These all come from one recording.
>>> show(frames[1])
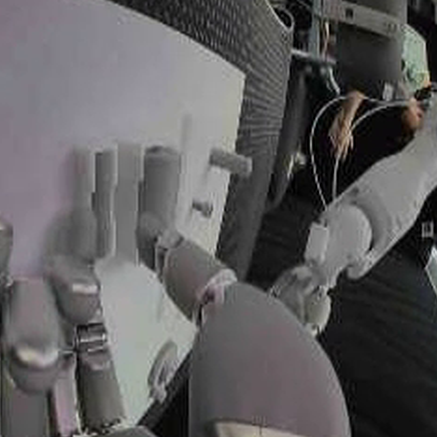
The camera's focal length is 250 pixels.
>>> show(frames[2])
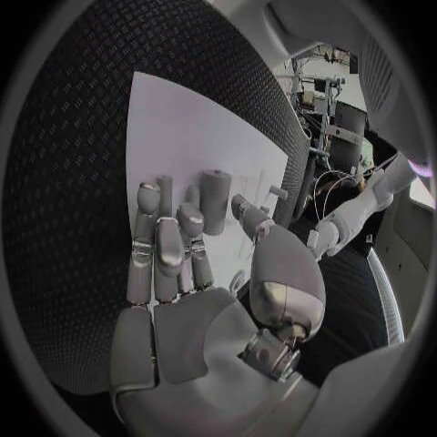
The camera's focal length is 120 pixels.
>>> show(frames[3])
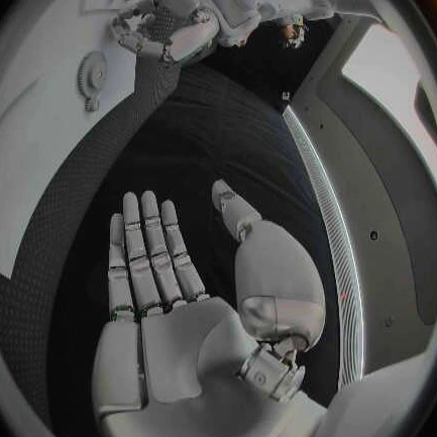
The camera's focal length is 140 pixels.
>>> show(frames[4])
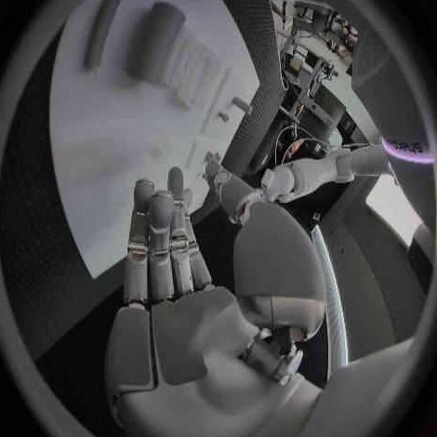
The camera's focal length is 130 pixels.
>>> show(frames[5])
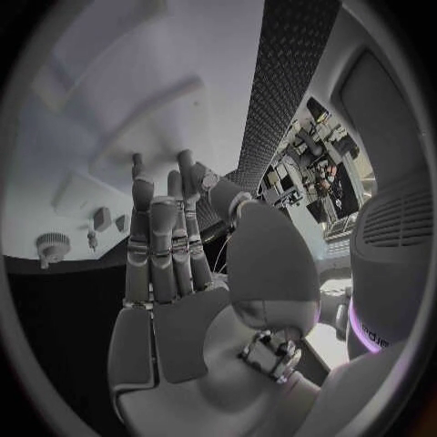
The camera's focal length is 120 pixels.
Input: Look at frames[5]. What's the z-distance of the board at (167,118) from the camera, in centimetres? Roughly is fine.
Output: 8
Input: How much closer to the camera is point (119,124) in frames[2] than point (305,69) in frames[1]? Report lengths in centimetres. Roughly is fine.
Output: 129
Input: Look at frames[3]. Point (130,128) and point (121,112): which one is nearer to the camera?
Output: point (121,112)
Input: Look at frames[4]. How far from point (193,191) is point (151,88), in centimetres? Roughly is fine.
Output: 25
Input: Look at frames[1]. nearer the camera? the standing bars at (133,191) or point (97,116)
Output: point (97,116)
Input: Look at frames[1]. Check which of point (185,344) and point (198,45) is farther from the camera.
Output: point (185,344)
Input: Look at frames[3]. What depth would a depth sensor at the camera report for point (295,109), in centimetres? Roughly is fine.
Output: 236
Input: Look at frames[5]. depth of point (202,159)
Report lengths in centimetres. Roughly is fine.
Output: 15
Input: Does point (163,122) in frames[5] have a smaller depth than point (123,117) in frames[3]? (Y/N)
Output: Y
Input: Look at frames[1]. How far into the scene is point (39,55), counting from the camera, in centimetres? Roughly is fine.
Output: 8
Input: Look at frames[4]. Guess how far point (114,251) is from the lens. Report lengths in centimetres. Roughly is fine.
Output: 19
